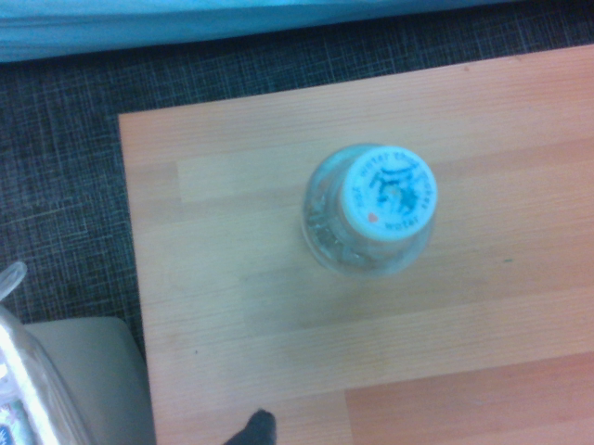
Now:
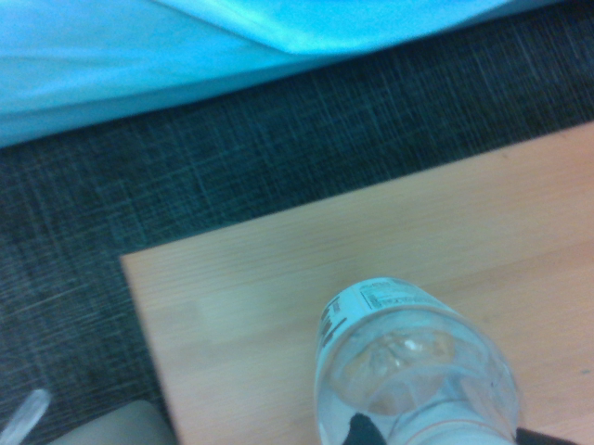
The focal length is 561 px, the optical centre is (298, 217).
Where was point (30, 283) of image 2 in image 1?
[28, 196]
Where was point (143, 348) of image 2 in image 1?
[127, 271]
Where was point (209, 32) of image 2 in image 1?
out of view
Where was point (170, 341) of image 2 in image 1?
[148, 193]
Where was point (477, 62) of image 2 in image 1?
[479, 48]
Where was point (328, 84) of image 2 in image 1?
[336, 49]
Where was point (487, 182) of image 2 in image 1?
[448, 91]
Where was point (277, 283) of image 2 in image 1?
[249, 155]
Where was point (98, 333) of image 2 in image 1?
[87, 251]
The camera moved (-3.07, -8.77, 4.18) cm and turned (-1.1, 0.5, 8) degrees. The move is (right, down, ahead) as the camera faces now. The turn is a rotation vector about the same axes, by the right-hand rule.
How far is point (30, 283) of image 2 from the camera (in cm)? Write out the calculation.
Same point in image 1: (28, 196)
Lens distortion: small
Corrected for the turn = (28, 196) rotated by (1.1, -0.5, -8) degrees = (21, 223)
Shift in y = 223 - 283 = -60 px
Pixels from centre = 223 - 217 = 6 px
Depth = (focal length * move down - pixels from centre * move ahead) / shift = (561 * (-8.77) - 6 * 4.18) / (-60) = (-4919.97 - 25.08) / (-60) = -4945.05 / (-60) = 82.4 cm
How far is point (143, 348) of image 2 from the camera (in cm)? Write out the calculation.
Same point in image 1: (127, 271)
Lens distortion: small
Corrected for the turn = (127, 271) rotated by (1.1, -0.5, -8) degrees = (130, 284)
Shift in y = 284 - 348 = -64 px
Pixels from centre = 284 - 217 = 67 px
Depth = (focal length * move down - pixels from centre * move ahead) / shift = (561 * (-8.77) - 67 * 4.18) / (-64) = (-4919.97 - 280.06) / (-64) = -5200.03 / (-64) = 81.3 cm
